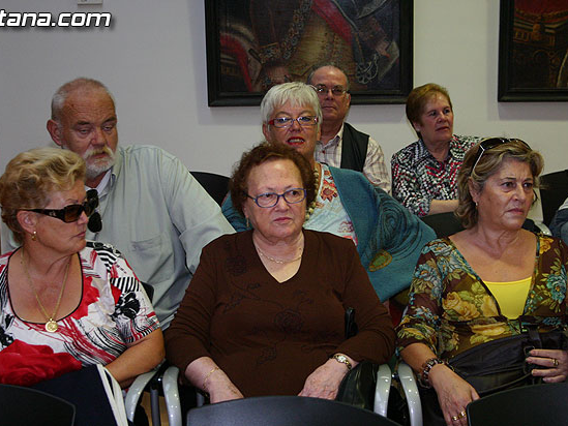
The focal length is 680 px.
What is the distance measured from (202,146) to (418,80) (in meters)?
1.50

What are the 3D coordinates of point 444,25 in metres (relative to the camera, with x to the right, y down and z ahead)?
(1.04, -1.22, 4.42)

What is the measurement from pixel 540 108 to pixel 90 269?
135 inches

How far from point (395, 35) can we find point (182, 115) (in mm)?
1490

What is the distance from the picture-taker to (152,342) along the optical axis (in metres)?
2.11

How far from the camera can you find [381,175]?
147 inches

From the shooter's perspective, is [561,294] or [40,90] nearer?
[561,294]

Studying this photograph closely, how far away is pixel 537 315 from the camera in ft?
7.32

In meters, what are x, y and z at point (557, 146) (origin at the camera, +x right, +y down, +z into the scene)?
(1.82, -0.44, 4.55)

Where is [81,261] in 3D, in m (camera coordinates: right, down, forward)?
(-0.63, 0.15, 2.12)

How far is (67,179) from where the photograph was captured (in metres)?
2.01

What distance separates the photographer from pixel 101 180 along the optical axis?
2.68 m

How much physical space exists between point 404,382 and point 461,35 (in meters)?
3.09

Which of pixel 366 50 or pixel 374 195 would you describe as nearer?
pixel 374 195

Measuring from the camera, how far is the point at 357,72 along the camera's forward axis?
175 inches

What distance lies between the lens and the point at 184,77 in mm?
4526

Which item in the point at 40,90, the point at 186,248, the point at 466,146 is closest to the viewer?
the point at 186,248

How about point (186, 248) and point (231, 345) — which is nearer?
point (231, 345)

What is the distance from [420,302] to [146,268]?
3.46ft

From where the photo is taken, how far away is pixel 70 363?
1929 mm

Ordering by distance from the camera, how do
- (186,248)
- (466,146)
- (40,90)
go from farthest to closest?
(40,90)
(466,146)
(186,248)

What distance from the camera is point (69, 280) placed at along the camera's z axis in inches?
81.7

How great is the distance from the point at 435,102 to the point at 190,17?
5.65 feet
